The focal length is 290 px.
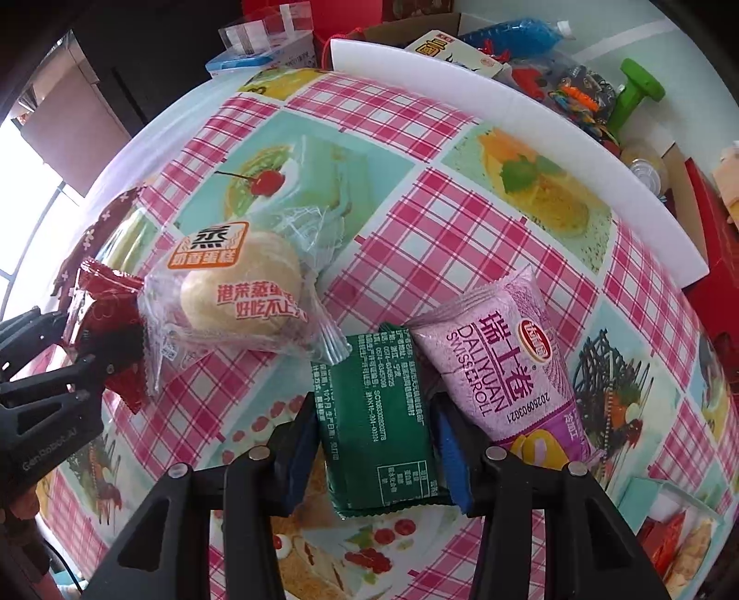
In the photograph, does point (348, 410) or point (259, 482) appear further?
point (348, 410)

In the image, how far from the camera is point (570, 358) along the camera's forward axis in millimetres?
125

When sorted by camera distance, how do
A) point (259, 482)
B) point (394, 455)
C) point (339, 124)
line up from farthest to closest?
point (339, 124) > point (394, 455) > point (259, 482)

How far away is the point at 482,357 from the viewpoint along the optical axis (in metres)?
0.10

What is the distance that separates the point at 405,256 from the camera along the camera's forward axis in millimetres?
137

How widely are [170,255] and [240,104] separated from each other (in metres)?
0.18

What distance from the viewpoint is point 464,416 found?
0.10 metres

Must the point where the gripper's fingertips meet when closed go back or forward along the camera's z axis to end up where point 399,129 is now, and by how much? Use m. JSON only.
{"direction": "forward", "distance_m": 0.019}

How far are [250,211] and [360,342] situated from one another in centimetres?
10.6

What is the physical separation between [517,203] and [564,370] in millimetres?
98

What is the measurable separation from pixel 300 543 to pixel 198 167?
0.24 m

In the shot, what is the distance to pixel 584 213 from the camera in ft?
0.44

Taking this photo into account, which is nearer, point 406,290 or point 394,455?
point 394,455

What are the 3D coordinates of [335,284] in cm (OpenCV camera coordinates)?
(-1.9, -2.0, 13.7)

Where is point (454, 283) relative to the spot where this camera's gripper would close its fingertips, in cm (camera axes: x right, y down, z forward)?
(3.8, -5.7, 0.5)

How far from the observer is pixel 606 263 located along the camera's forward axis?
12.9cm

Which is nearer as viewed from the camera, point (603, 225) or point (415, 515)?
point (415, 515)

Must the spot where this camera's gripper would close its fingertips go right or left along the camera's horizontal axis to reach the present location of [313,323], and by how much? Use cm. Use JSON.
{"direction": "left", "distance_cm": 2.4}

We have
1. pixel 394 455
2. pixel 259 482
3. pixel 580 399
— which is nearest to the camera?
pixel 259 482

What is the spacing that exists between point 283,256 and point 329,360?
42 mm

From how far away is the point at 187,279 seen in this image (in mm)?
84

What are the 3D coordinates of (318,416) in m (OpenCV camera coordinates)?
(-0.021, 0.034, 0.102)

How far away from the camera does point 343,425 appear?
0.329ft

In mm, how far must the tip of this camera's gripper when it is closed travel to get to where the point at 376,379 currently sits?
31

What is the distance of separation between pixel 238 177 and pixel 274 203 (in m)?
0.04

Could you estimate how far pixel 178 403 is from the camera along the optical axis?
124 millimetres

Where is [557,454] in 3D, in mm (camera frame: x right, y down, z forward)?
(72, 51, 86)
